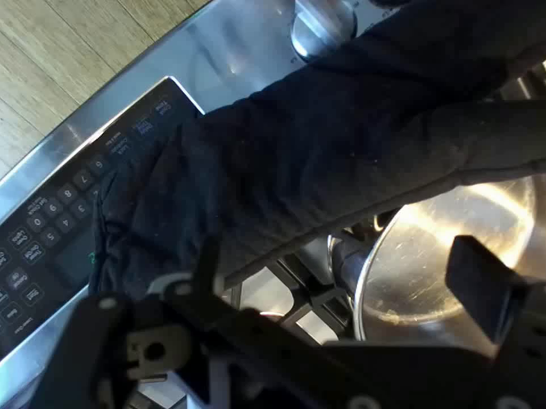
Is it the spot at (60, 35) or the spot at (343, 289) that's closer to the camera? spot at (343, 289)
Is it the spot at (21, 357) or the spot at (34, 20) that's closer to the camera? spot at (21, 357)
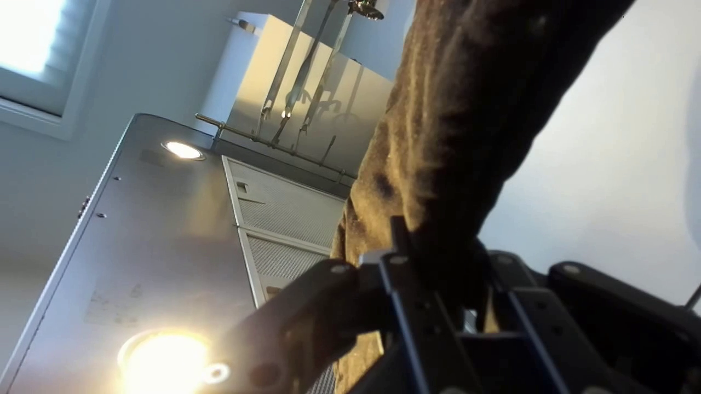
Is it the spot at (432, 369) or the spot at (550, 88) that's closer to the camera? spot at (432, 369)
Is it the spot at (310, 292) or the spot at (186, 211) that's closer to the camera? spot at (310, 292)
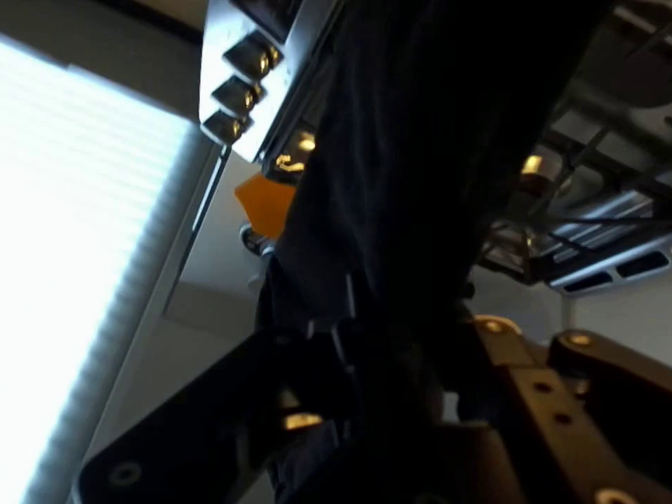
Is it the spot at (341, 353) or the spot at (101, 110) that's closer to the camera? spot at (341, 353)
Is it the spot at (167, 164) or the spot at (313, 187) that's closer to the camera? spot at (313, 187)
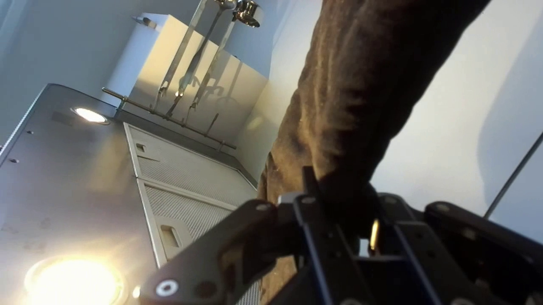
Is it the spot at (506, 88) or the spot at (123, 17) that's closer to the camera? spot at (506, 88)
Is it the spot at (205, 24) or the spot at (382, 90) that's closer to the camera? spot at (382, 90)
